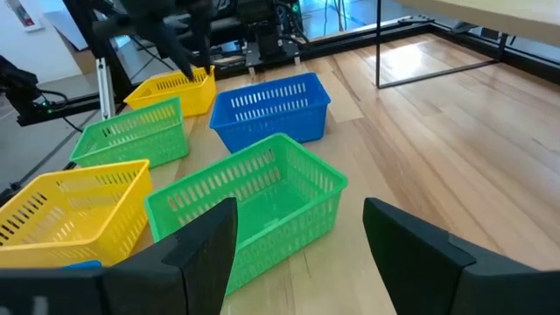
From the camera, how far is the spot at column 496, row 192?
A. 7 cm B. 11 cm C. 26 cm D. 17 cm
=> C. 26 cm
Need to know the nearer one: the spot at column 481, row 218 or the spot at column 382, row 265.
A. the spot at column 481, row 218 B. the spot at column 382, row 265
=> B. the spot at column 382, row 265
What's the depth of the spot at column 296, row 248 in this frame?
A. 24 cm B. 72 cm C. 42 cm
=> A. 24 cm
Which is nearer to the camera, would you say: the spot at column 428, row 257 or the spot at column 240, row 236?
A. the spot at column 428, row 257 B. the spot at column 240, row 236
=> A. the spot at column 428, row 257
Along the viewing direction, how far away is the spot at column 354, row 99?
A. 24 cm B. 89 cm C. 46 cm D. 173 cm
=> C. 46 cm
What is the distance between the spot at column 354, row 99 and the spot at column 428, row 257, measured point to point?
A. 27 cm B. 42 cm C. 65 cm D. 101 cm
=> B. 42 cm
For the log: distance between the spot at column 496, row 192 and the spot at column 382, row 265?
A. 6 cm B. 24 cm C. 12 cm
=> B. 24 cm
